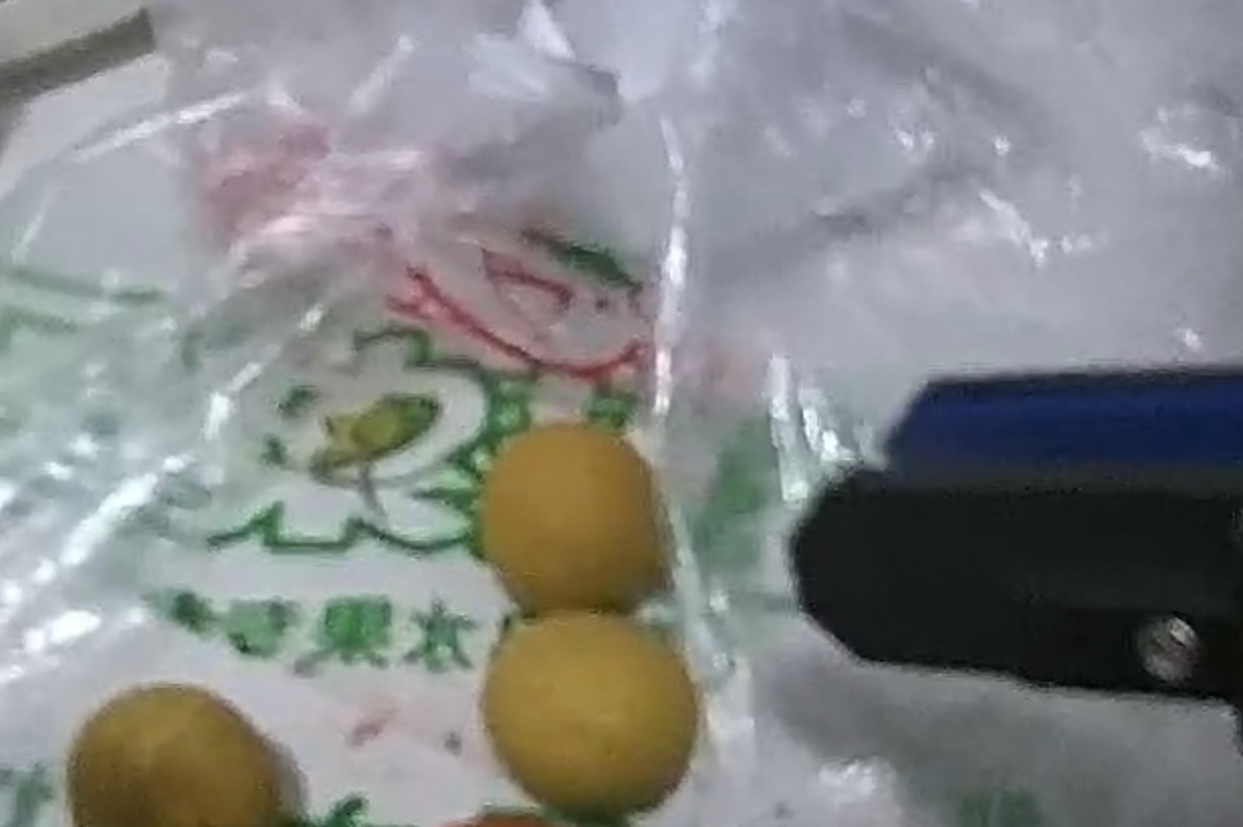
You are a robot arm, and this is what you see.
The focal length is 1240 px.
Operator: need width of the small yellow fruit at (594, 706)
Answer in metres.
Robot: 0.025 metres.
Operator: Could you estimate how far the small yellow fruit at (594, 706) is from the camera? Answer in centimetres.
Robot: 13.7 centimetres.
